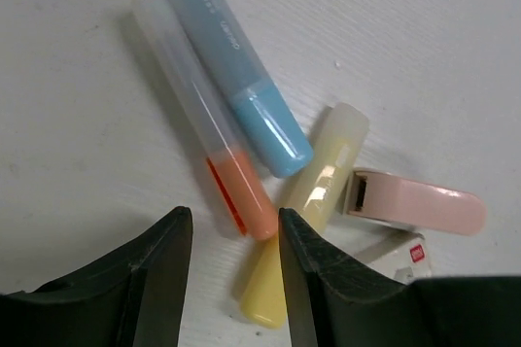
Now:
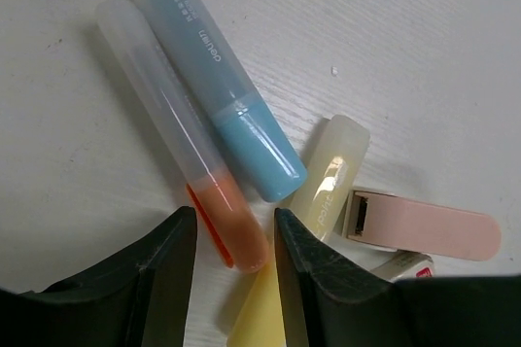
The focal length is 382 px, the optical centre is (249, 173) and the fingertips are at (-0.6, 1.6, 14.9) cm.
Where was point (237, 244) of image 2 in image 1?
[250, 214]
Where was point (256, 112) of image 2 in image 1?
[269, 96]
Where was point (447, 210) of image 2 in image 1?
[439, 189]
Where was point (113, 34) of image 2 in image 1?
[146, 21]
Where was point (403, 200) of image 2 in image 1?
[400, 179]
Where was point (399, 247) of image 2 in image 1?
[395, 221]
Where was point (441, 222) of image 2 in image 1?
[432, 198]
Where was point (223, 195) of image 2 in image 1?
[239, 168]
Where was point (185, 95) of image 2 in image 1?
[207, 79]
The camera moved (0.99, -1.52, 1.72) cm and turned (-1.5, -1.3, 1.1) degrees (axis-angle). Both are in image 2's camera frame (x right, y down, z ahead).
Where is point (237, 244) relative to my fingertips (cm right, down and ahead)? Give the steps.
Match in image 1: (250, 214)
Lens distortion: small
With the camera's turn undone = (250, 214) rotated by (1.5, 1.3, -1.1) degrees = (259, 204)
Disparity in y = 204 - 244 = -40 px
Pixels from centre = 204 - 173 = 31 px
Depth = (focal length × move down - pixels from centre × move ahead) / disparity = (382 × (-1.52) - 31 × 1.72) / (-40) = (-580.64 - 53.32) / (-40) = -633.96 / (-40) = 15.8 cm
Right of the camera = (x - centre x) × depth / focal length = (237 - 249) × 15.8 / 382 = -0.5 cm
Down from the camera = (y - centre y) × depth / focal length = (244 - 173) × 15.8 / 382 = 2.9 cm
From the fingertips = (right, down, depth) - fingertips = (-0.5, 2.9, 15.8) - (-0.6, 1.6, 14.9) = (0.1, 1.3, 0.9) cm
Is that point where the fingertips would close? maybe
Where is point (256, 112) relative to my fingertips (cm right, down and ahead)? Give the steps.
Match in image 1: (269, 96)
Lens distortion: small
With the camera's turn undone = (269, 96) rotated by (1.5, 1.3, -1.1) degrees = (276, 85)
Disparity in y = 85 - 112 = -27 px
Pixels from centre = 85 - 173 = -88 px
Depth = (focal length × move down - pixels from centre × move ahead) / disparity = (382 × (-1.52) - (-88) × 1.72) / (-27) = (-580.64 - (-151.36)) / (-27) = -429.28 / (-27) = 15.9 cm
Right of the camera = (x - centre x) × depth / focal length = (256 - 249) × 15.9 / 382 = 0.3 cm
Down from the camera = (y - centre y) × depth / focal length = (112 - 173) × 15.9 / 382 = -2.5 cm
From the fingertips = (right, down, depth) - fingertips = (0.3, -2.5, 15.9) - (-0.6, 1.6, 14.9) = (0.9, -4.1, 1.0) cm
Is that point where the fingertips would close? no
